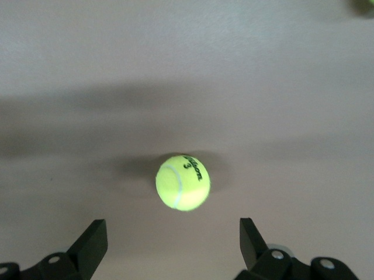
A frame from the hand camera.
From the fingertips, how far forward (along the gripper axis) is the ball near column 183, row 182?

3.6 inches

